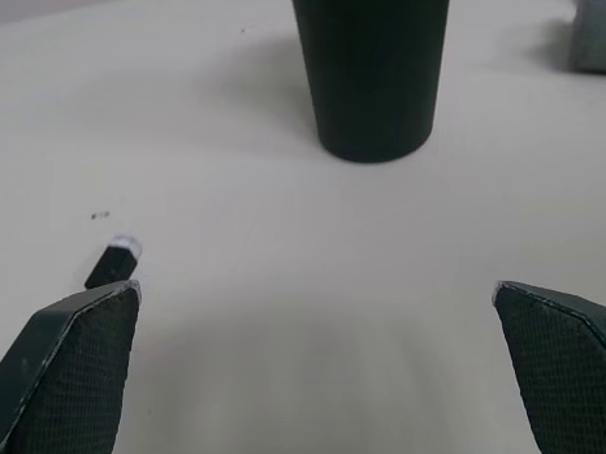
(1) how far away is the point at 568,416 from the camera in this shot
In metres, please.
Solution: 0.080 metres
(2) Which is at a greater distance from the camera, the point at 527,349 or the point at 40,383?
Solution: the point at 527,349
(3) Where along the depth axis is the point at 91,258, counting from the camera in metres?
Solution: 0.216 metres
(4) distance from camera to the point at 432,390 in metres?
Solution: 0.154 metres
(5) Work out how far the point at 308,47 is from the camera's viewpoint. In metres, please.
Solution: 0.223 metres
(6) Find the depth of the point at 594,342. In metres, please.
Solution: 0.074 metres
